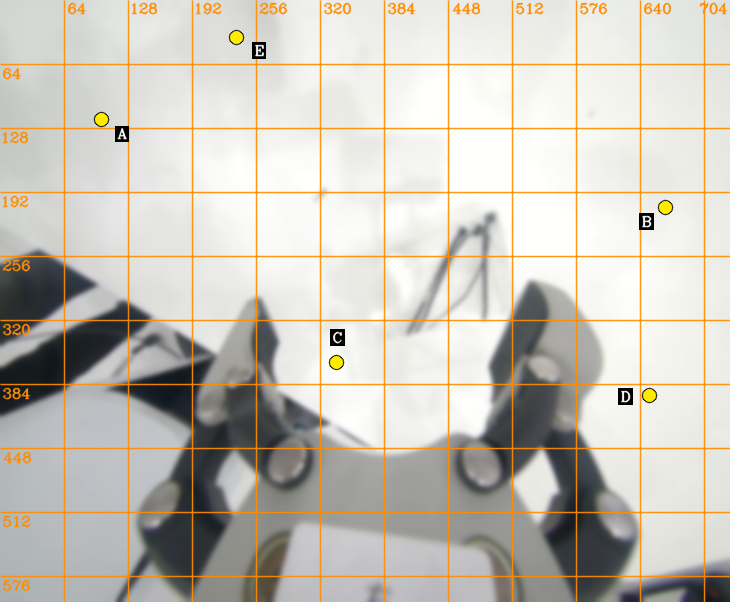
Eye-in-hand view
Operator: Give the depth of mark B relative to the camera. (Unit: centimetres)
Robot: 15.0 centimetres
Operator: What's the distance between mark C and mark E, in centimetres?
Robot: 24.3 centimetres
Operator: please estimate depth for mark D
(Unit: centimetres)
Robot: 20.0 centimetres
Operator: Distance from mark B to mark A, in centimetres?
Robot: 38.2 centimetres
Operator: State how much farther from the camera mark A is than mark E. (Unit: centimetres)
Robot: 3.2 centimetres
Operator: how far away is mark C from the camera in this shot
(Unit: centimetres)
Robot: 23.9 centimetres
